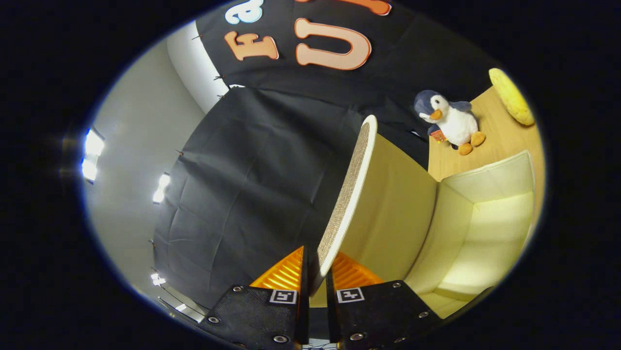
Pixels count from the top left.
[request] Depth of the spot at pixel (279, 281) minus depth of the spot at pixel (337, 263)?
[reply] roughly -2.3 centimeters
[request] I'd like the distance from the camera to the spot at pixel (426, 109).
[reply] roughly 29.6 centimeters
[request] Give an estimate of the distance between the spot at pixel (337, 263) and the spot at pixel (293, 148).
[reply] roughly 82.3 centimeters
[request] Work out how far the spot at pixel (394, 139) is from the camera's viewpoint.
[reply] roughly 79.8 centimeters
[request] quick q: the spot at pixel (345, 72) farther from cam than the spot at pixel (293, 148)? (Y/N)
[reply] N
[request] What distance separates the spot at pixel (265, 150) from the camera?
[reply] roughly 87.9 centimeters
